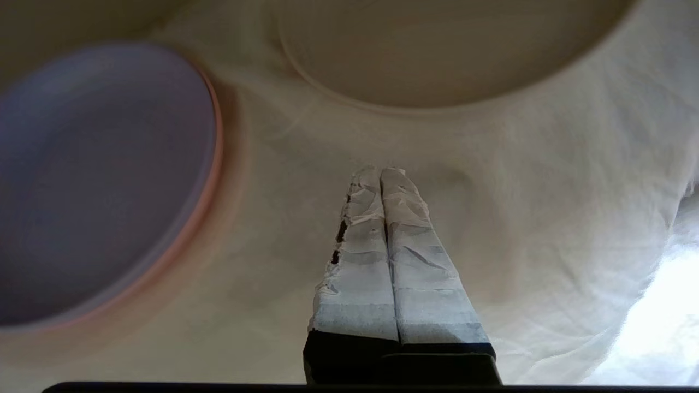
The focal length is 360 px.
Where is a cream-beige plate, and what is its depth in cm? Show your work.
Position in the image: (437, 49)
Endpoints: (287, 54), (582, 54)
Size in the image = 582 − 287 = 295 px
Physical size ≈ 18.1 cm
Distance = focal length × physical size / size in the image = 360 × 18.1 / 295 = 22.1 cm
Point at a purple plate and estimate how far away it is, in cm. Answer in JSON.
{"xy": [104, 179], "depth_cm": 24.5}
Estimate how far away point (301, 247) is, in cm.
21.8
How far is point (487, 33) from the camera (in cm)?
21.8
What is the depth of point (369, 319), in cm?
7.8
